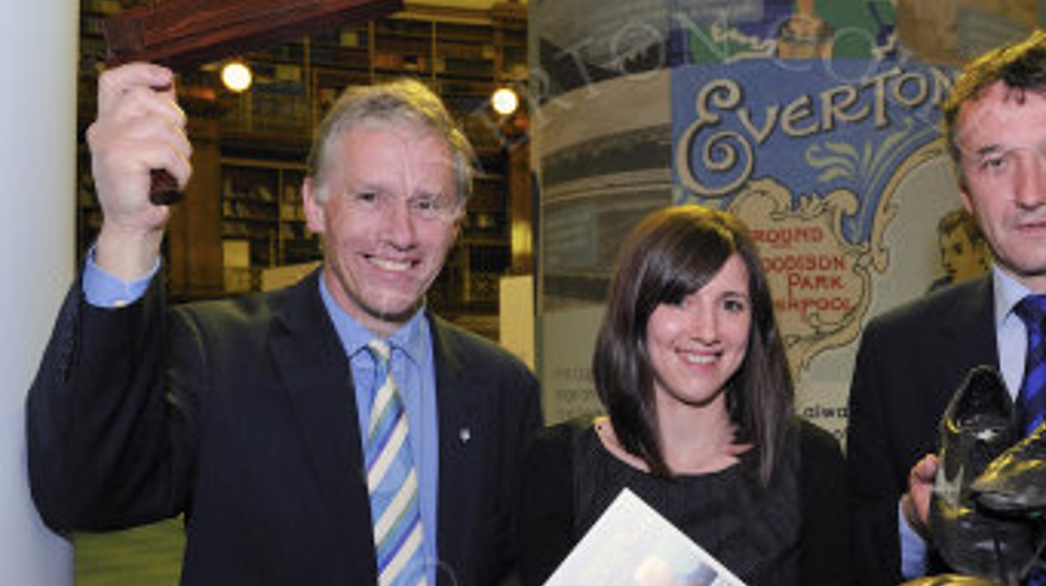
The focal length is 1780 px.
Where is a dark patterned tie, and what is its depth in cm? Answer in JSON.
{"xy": [1035, 412], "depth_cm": 218.8}
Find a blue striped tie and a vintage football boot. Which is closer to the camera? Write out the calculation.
Blue striped tie: at (397, 544), depth ≈ 236.6 cm
Vintage football boot: at (955, 477), depth ≈ 198.3 cm
Compare the depths: 198.3 < 236.6
Closer to the camera: vintage football boot
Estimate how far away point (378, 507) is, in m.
2.372
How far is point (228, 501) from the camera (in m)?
2.333
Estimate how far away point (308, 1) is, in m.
1.891
